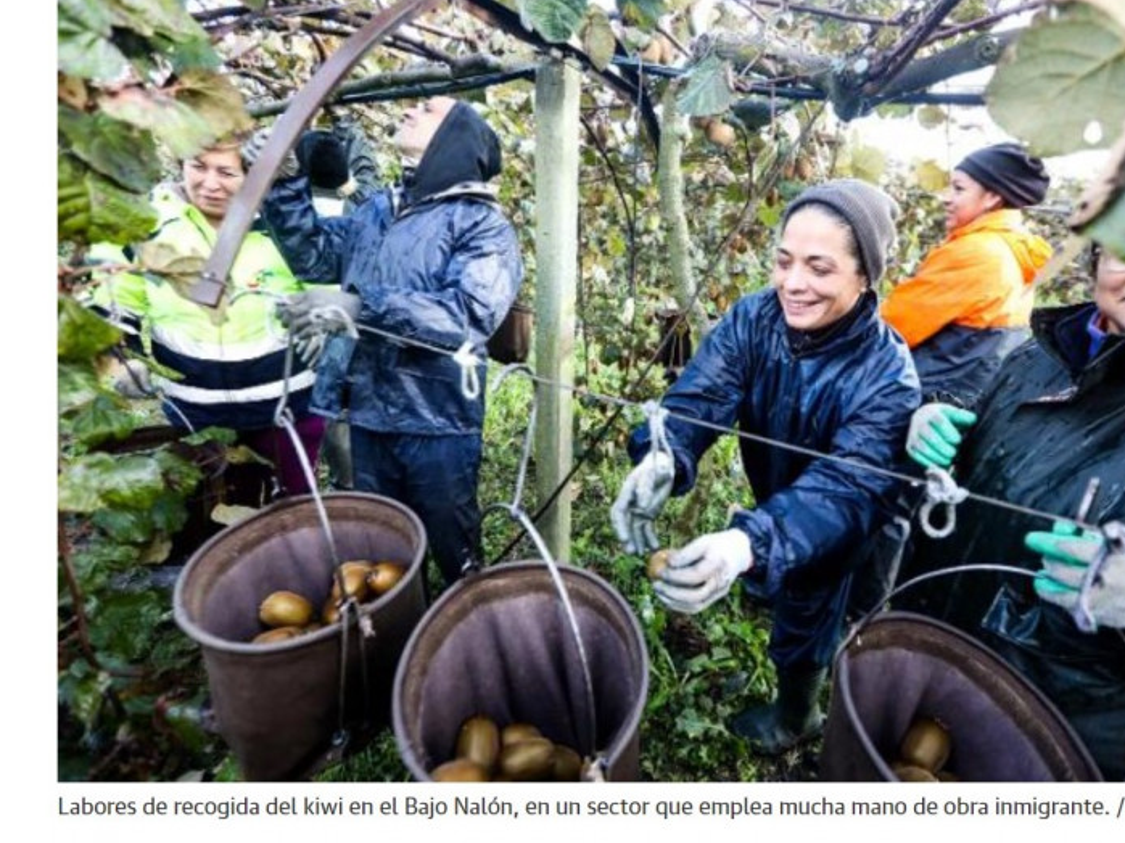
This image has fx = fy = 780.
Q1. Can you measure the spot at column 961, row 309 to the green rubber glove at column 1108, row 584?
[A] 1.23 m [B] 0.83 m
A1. A

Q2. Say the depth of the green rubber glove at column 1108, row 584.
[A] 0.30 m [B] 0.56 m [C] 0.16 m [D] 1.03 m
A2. D

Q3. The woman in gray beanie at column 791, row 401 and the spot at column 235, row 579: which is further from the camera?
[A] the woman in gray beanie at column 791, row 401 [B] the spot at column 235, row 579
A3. A

